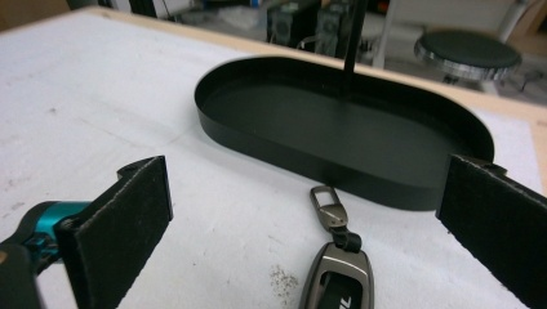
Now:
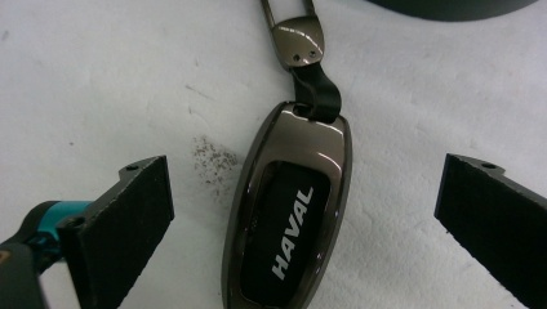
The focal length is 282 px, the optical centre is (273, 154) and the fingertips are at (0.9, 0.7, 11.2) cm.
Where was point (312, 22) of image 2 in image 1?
[339, 207]
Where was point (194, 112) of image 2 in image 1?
[272, 251]
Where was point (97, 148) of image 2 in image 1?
[209, 268]
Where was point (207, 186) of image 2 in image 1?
[278, 298]
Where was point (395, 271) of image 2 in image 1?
out of view
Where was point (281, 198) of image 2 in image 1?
[330, 304]
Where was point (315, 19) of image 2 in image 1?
[340, 206]
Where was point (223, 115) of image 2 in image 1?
[290, 253]
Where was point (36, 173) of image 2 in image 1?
[166, 282]
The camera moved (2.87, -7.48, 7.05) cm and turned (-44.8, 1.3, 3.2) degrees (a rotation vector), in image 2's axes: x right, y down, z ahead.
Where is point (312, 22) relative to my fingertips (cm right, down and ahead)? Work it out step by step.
Same point in image 1: (339, 207)
Lens distortion: small
Corrected for the turn = (339, 207) rotated by (44.8, -1.3, -3.2) degrees = (340, -42)
Shift in y = -42 - 22 = -64 px
Pixels from centre = -42 - 154 = -196 px
Depth = (focal length × move down - pixels from centre × move ahead) / shift = (282 × (-7.48) - (-196) × 7.05) / (-64) = (-2109.36 - (-1381.8)) / (-64) = -727.56 / (-64) = 11.4 cm
Right of the camera = (x - centre x) × depth / focal length = (312 - 273) × 11.4 / 282 = 1.6 cm
Down from the camera = (y - centre y) × depth / focal length = (22 - 154) × 11.4 / 282 = -5.3 cm
Offset = (right, down, depth) - fingertips = (1.6, -5.3, 11.4) - (0.9, 0.7, 11.2) = (0.7, -6.0, 0.2) cm
If I closed now, would that point be between the fingertips? no
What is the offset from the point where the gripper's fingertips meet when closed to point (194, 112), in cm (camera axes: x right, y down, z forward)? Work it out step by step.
Same point in image 1: (272, 251)
Lens distortion: small
Corrected for the turn = (272, 251) rotated by (44.8, -1.3, -3.2) degrees = (264, 18)
Shift in y = 18 - 112 = -94 px
Pixels from centre = 18 - 154 = -136 px
Depth = (focal length × move down - pixels from centre × move ahead) / shift = (282 × (-7.48) - (-136) × 7.05) / (-94) = (-2109.36 - (-958.8)) / (-94) = -1150.56 / (-94) = 12.2 cm
Right of the camera = (x - centre x) × depth / focal length = (194 - 273) × 12.2 / 282 = -3.4 cm
Down from the camera = (y - centre y) × depth / focal length = (112 - 154) × 12.2 / 282 = -1.8 cm
Offset = (right, down, depth) - fingertips = (-3.4, -1.8, 12.2) - (0.9, 0.7, 11.2) = (-4.3, -2.5, 1.0) cm
If I closed now, would that point be between the fingertips? no
